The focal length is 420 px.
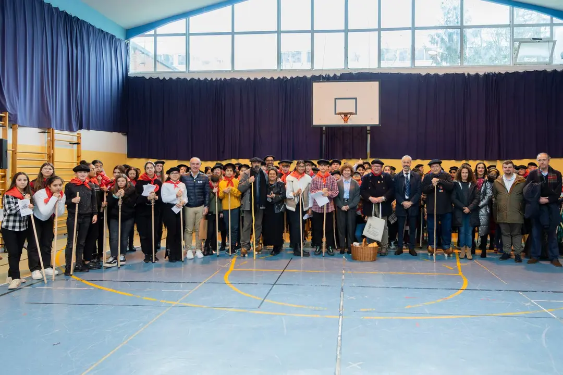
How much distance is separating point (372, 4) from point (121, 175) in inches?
370

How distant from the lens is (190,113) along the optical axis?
1286cm

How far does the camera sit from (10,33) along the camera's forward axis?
8.39 metres

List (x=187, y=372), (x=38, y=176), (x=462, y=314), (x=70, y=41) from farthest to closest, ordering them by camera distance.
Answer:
(x=70, y=41) → (x=38, y=176) → (x=462, y=314) → (x=187, y=372)

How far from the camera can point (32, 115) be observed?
353 inches

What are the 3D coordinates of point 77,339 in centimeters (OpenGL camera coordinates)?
(-169, -126, -352)

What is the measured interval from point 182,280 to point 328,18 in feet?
32.3

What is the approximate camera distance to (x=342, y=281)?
539 cm

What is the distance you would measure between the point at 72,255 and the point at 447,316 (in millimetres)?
4775

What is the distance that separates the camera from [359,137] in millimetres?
12180

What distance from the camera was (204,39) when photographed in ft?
42.7

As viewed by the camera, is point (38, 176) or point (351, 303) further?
point (38, 176)

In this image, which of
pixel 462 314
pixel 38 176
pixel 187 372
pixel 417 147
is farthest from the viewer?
pixel 417 147

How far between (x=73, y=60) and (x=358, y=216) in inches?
309

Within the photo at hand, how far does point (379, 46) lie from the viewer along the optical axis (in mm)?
12414

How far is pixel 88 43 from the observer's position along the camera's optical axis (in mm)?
10891

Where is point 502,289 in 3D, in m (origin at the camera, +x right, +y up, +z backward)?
(2.61, -1.20, -5.00)

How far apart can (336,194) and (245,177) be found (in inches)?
62.4

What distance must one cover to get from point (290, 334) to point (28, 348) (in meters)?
2.10

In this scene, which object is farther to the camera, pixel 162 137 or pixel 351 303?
pixel 162 137

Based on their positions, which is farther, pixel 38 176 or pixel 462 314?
pixel 38 176

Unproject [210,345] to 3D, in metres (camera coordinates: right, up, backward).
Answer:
(-0.57, -1.27, -3.40)

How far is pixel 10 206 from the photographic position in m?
5.00
